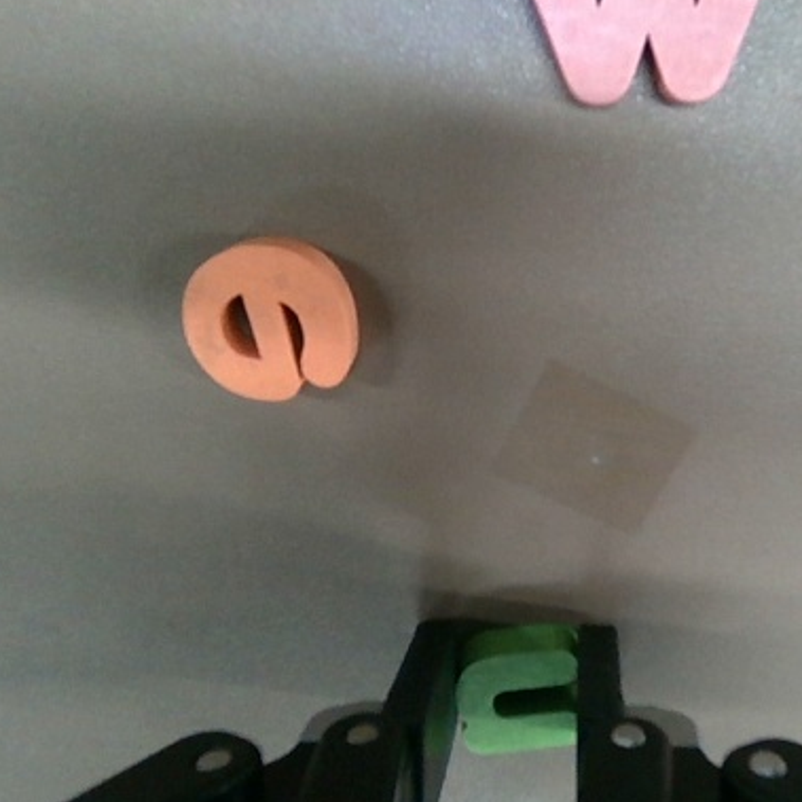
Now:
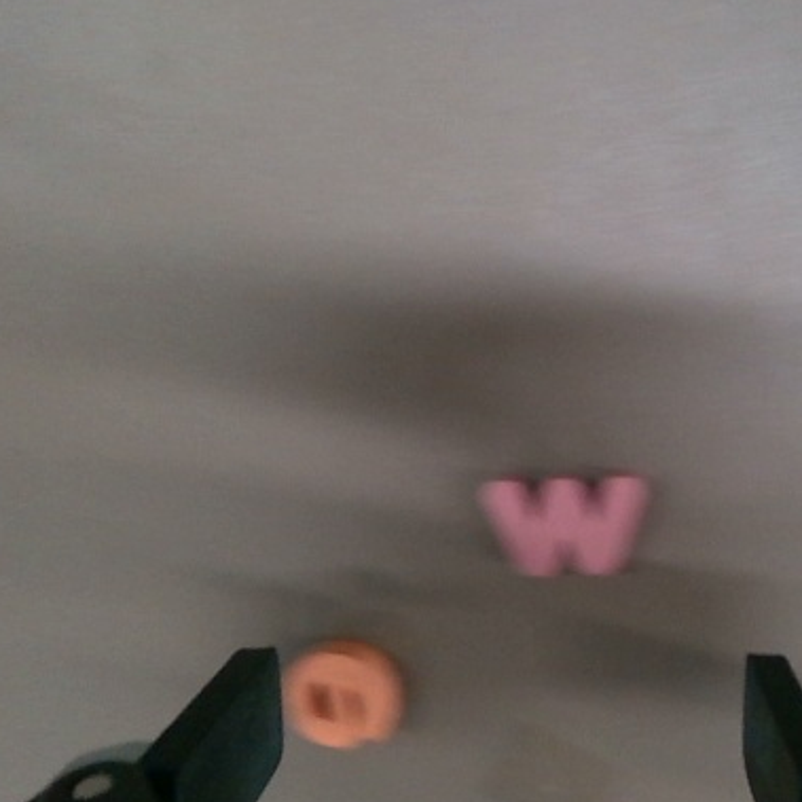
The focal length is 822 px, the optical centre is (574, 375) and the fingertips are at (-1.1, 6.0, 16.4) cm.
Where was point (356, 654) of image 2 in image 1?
[290, 245]
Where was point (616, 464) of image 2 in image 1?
out of view
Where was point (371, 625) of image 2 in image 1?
[311, 208]
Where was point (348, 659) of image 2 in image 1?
[277, 250]
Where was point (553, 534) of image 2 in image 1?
[628, 29]
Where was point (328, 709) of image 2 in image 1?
[247, 336]
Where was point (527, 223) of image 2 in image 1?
out of view
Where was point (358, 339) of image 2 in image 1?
out of view
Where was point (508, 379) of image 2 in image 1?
out of view
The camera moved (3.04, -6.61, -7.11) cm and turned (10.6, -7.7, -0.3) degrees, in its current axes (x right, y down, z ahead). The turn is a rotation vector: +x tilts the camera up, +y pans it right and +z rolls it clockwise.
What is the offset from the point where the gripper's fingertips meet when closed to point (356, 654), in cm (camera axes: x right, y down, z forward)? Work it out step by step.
Match in image 1: (290, 245)
Lens distortion: small
With the camera's turn undone = (290, 245) rotated by (-10.6, 7.7, 0.3) degrees = (412, 399)
Shift in y = 399 - 654 = -255 px
Pixels from centre = 399 - 375 = 24 px
Depth = (focal length · move down - pixels from centre · move ahead) / shift = (822 · (-6.61) - 24 · (-7.11)) / (-255) = (-5433.42 - (-170.64)) / (-255) = -5262.78 / (-255) = 20.6 cm
Right of the camera = (x - centre x) · depth / focal length = (356 - 574) · 20.6 / 822 = -5.5 cm
Down from the camera = (y - centre y) · depth / focal length = (654 - 375) · 20.6 / 822 = 7.0 cm
Offset = (right, down, depth) - fingertips = (-5.5, 7.0, 20.6) - (-1.1, 6.0, 16.4) = (-4.4, 1.0, 4.2) cm
Between the fingers? no
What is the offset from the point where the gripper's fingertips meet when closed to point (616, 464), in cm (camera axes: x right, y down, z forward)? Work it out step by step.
Match in image 1: out of view, so can't triangulate
Depth ≈ 19.8 cm
Right of the camera = (x - centre x) · depth / focal length = (616 - 574) · 19.8 / 822 = 1.0 cm
Down from the camera = (y - centre y) · depth / focal length = (464 - 375) · 19.8 / 822 = 2.1 cm
Offset = (right, down, depth) - fingertips = (1.0, 2.1, 19.8) - (-1.1, 6.0, 16.4) = (2.1, -3.9, 3.4) cm
Between the fingers? no
